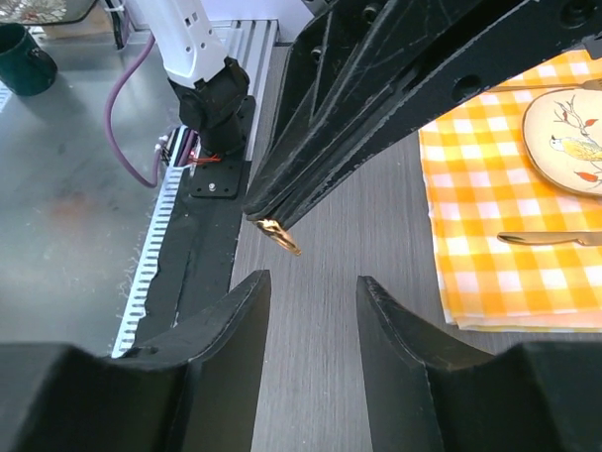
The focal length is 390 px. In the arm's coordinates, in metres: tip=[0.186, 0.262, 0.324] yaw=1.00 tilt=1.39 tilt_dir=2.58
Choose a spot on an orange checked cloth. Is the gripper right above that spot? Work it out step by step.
Orange checked cloth: pixel (485, 188)
Where the gripper would land: (327, 396)
Gap right in the picture: about 0.215 m
Gap up in the picture: about 0.259 m
Picture right, in the arm's axes = (cos(yaw), sin(yaw)) = (cos(1.00), sin(1.00)) = (0.540, 0.841)
Picture up, in the arm's axes = (-sin(yaw), cos(yaw)) = (-0.841, 0.540)
Move = gap right * picture right + gap up * picture up = 0.215 * (0.540, 0.841) + 0.259 * (-0.841, 0.540) = (-0.102, 0.321) m
Goal = tip + move = (0.186, 0.262) + (-0.102, 0.321) = (0.084, 0.583) m
Distance to move = sqrt((-0.102)^2 + 0.321^2) = 0.337 m
Lined up (within 0.02 m)? 0.337 >= 0.02, so no
